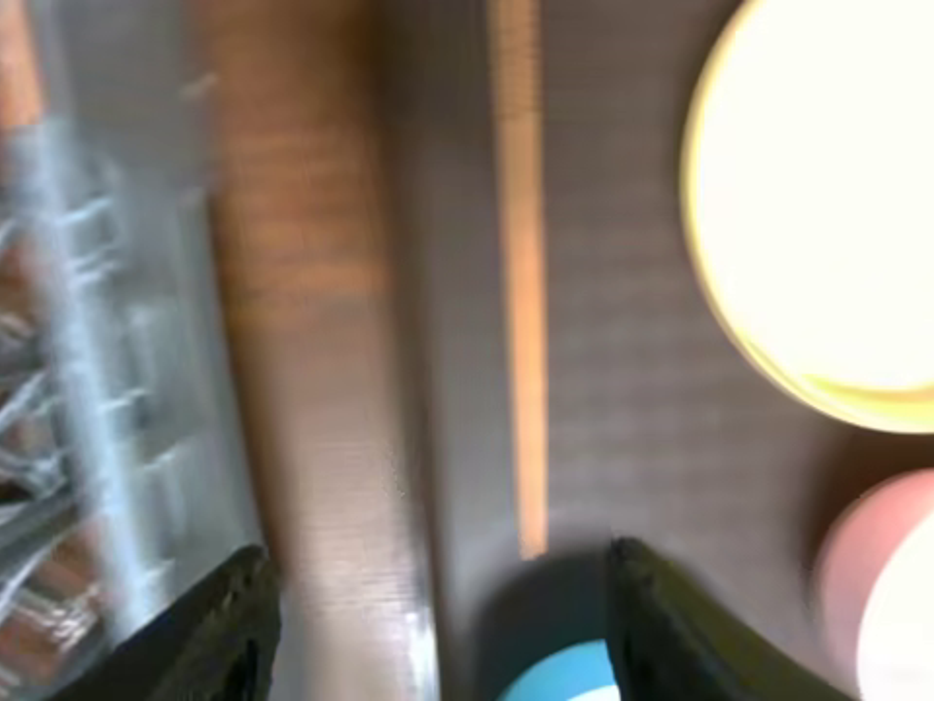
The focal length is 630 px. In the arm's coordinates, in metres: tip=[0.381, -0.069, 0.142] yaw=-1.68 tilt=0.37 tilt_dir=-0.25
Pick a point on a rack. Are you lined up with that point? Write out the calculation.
Rack: at (94, 351)
Spot straight below the gripper: (404, 406)
Error right in the image ≈ -0.070 m
Error up in the image ≈ 0.029 m
Image right, in the arm's axes = (cos(yaw), sin(yaw)) = (cos(-1.68), sin(-1.68)) = (-0.109, -0.994)
Image up, in the arm's axes = (-sin(yaw), cos(yaw)) = (0.994, -0.109)
Move = error right × image right + error up × image up = -0.070 × (-0.109, -0.994) + 0.029 × (0.994, -0.109) = (0.036, 0.066) m
Goal = tip + move = (0.381, -0.069) + (0.036, 0.066) = (0.417, -0.003) m
Length of the move = √(0.036² + 0.066²) = 0.075 m
Lined up (within 0.02 m)? 0.075 ≥ 0.02, so no
